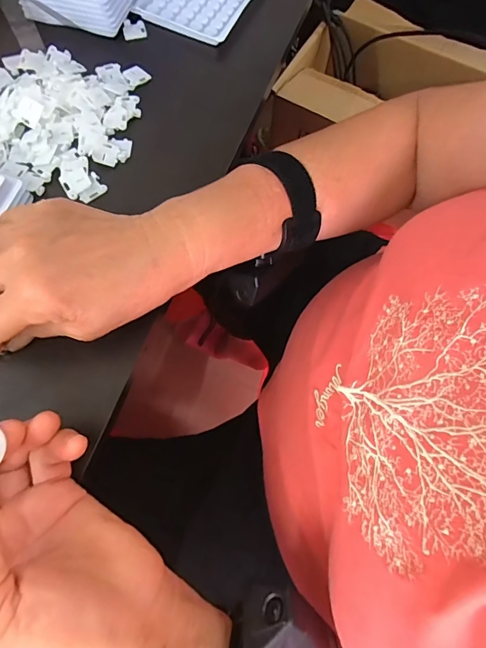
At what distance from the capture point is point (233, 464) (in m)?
0.465

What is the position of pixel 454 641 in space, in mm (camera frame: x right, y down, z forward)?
(79, 117, 167)

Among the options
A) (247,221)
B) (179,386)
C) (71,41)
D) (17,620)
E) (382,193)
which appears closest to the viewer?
(17,620)

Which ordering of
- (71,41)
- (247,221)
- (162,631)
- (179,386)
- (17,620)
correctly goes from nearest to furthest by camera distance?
1. (17,620)
2. (162,631)
3. (247,221)
4. (71,41)
5. (179,386)

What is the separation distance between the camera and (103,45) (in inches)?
13.96

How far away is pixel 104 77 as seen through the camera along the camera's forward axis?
34.0 centimetres

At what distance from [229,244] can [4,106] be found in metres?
0.230

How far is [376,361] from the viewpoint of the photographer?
0.764ft

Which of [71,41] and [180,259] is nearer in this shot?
[180,259]

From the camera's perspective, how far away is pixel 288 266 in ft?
1.053

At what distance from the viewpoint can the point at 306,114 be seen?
54.7 centimetres

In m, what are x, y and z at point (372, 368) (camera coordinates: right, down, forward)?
(0.073, 0.023, 0.234)

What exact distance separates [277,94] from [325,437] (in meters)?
0.478

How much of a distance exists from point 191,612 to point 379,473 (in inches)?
4.66

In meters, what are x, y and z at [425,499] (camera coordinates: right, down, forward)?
(0.082, 0.077, 0.193)

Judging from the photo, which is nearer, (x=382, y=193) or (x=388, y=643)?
(x=388, y=643)

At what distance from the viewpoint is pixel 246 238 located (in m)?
0.262

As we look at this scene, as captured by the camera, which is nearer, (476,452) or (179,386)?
(476,452)

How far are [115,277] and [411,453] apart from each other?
0.579 ft

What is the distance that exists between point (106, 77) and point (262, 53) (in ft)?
0.630

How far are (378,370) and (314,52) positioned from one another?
1.863ft

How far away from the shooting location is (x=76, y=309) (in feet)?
0.723

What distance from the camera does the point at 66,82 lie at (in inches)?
12.80
